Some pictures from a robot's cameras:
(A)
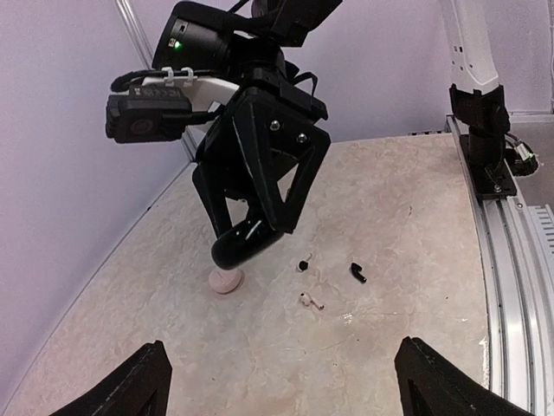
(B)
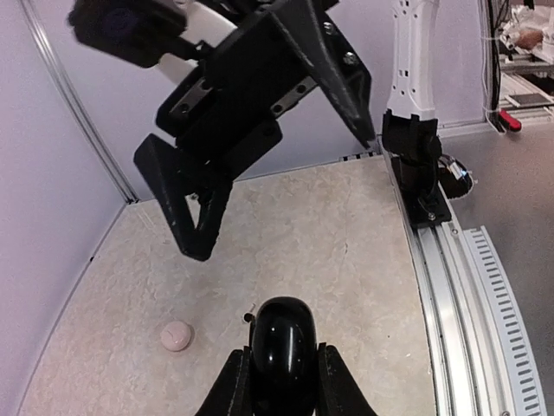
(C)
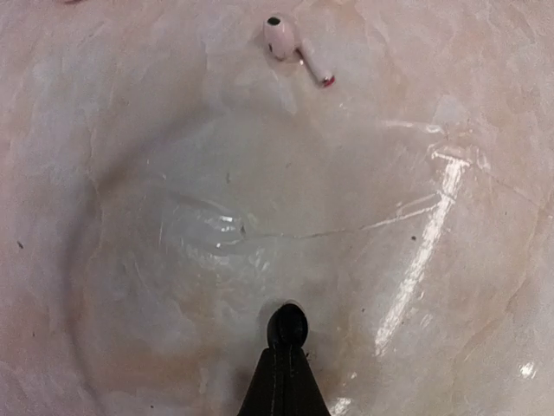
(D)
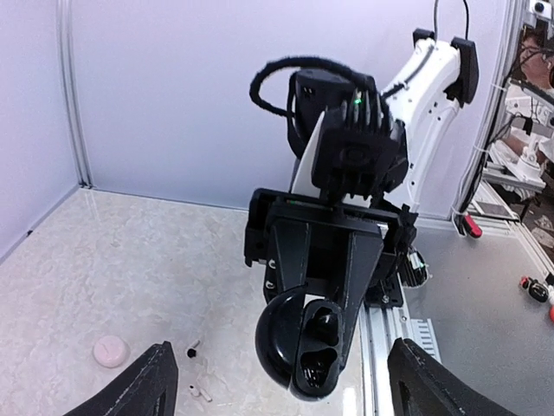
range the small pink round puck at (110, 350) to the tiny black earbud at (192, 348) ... 12 cm
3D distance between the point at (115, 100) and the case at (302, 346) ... 74 cm
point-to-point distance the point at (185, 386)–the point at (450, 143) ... 70 cm
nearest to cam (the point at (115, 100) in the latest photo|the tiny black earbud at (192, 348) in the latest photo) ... the tiny black earbud at (192, 348) in the latest photo
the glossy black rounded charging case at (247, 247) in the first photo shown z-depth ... 17 cm
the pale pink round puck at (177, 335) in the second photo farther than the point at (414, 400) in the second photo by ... 15 cm
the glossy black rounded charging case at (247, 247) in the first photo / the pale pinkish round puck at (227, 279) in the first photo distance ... 28 cm
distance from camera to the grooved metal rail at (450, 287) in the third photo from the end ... 36 cm
